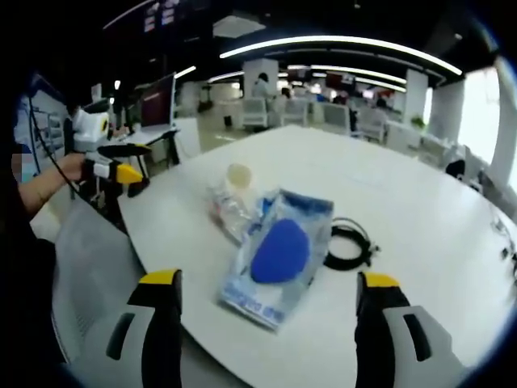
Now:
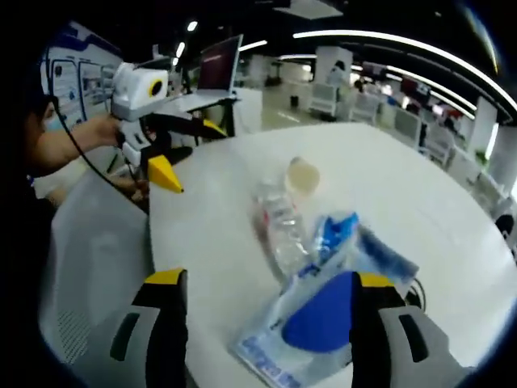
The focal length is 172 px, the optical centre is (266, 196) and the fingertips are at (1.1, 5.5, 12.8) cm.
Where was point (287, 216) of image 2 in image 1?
[231, 200]
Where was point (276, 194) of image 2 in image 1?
[221, 190]
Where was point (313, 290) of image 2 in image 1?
[261, 239]
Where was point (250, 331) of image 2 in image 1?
[226, 280]
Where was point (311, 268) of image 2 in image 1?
[255, 226]
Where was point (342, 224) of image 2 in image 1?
[274, 199]
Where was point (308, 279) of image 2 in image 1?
[255, 234]
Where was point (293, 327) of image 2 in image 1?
[257, 268]
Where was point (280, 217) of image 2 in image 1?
[226, 201]
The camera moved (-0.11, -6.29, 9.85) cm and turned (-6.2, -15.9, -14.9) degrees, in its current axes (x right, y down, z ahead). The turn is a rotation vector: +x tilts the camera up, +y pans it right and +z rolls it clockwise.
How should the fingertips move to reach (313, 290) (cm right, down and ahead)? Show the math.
Same point in image 1: (261, 239)
Lens distortion: too large to triangulate
Depth by eye ≈ 17.1 cm
Right of the camera ≈ 5.4 cm
Down from the camera ≈ 10.7 cm
Offset = (right, down, depth) − fingertips = (5.4, 10.7, 17.1) − (1.1, 5.5, 12.8) = (4.3, 5.2, 4.3) cm
Would the fingertips close on that exact spot? no
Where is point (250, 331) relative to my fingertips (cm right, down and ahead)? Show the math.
Same point in image 1: (226, 280)
Lens distortion: too large to triangulate
Depth by eye ≈ 14.7 cm
Right of the camera ≈ -1.8 cm
Down from the camera ≈ 15.0 cm
Offset = (right, down, depth) − fingertips = (-1.8, 15.0, 14.7) − (1.1, 5.5, 12.8) = (-2.9, 9.5, 1.9) cm
Would the fingertips close on that exact spot? no
